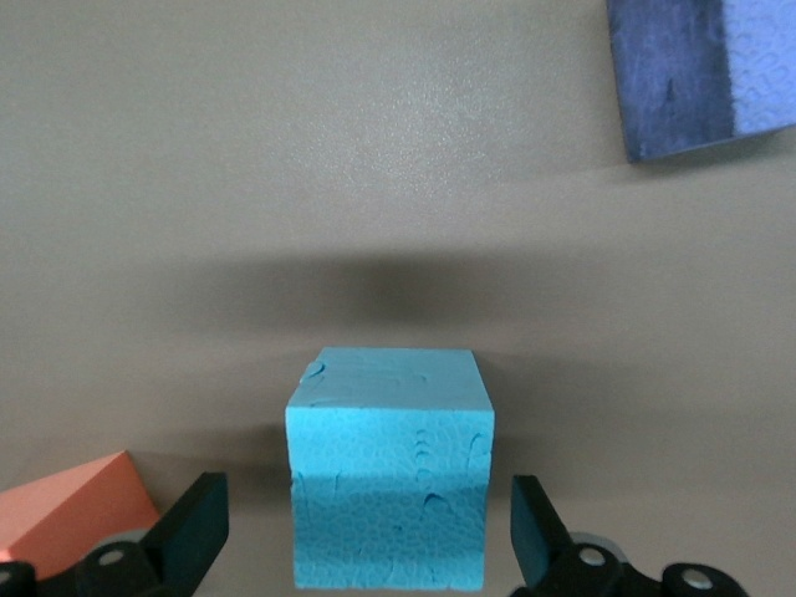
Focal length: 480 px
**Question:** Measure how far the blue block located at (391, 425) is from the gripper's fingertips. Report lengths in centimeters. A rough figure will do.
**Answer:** Distance from the claw tips to the blue block located at (391, 425) is estimated at 4 centimeters.

